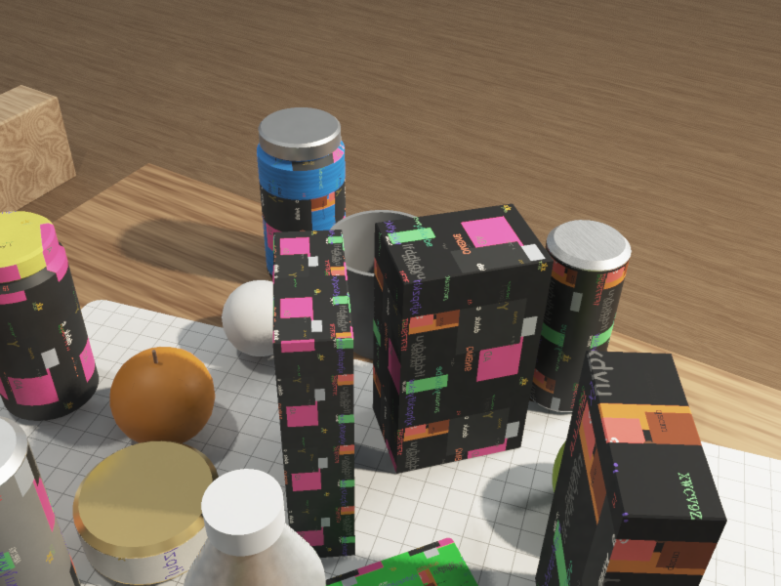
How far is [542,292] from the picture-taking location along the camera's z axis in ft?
1.617

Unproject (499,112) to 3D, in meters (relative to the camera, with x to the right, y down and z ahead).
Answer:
(0.300, -0.497, 2.352)

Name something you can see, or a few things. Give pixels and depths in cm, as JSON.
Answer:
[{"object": "can", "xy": [143, 512], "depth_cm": 49.1}]

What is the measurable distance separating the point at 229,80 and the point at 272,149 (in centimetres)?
195.3

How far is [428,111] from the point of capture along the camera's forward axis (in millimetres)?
2348

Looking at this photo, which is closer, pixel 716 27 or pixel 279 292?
pixel 279 292

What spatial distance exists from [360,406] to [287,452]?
163 millimetres

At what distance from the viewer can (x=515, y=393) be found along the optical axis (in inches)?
21.35

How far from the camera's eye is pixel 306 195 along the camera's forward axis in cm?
64.4

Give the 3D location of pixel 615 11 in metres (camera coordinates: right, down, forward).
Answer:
(0.784, -0.981, 2.969)

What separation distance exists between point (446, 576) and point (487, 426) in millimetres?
101

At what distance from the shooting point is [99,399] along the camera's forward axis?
607 mm

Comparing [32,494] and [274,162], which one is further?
[274,162]

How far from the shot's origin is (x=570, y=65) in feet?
8.544

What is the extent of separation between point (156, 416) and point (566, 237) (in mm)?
282

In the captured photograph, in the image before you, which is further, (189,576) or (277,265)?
(277,265)

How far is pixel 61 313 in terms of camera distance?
546 mm

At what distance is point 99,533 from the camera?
1.571 feet
